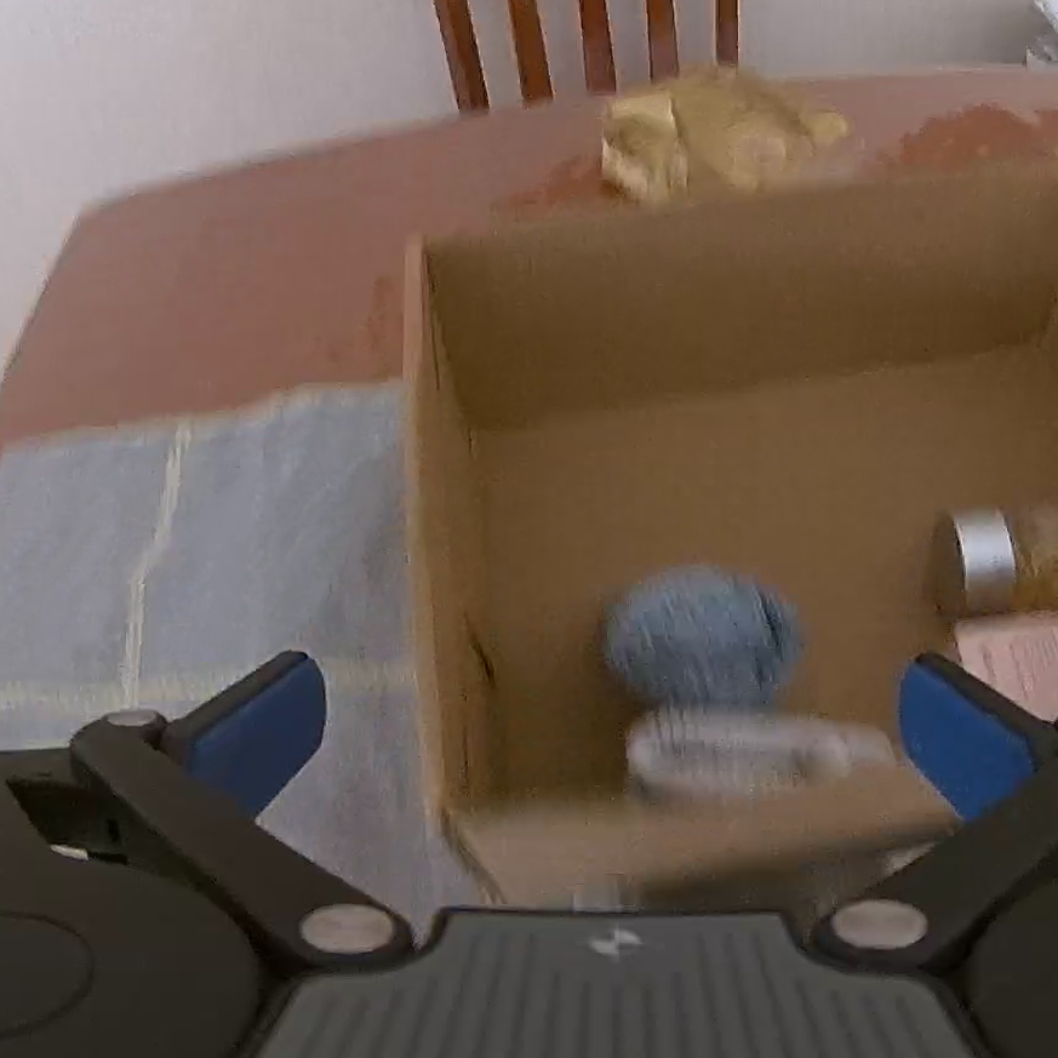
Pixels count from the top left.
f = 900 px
> Would you say the grey toy is closer to the viewer than the cardboard box near <761, 385>, or farther from the viewer?
closer
> Direction in the image for moving the grey toy to the cardboard box near <761, 385>? Answer up or down.
up
> Horizontally speaking, does the cardboard box near <761, 385> need to move left or right to be in the middle of the image?
left
